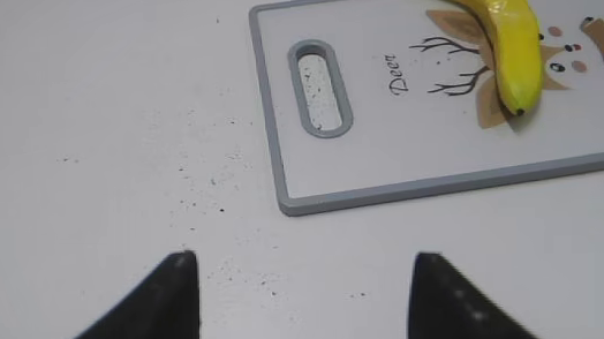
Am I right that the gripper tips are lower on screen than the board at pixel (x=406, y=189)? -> yes
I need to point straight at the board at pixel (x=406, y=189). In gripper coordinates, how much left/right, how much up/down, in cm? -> 7.6 cm to the right, 9.7 cm down
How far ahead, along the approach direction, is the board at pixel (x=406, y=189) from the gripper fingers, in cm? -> 26.3 cm
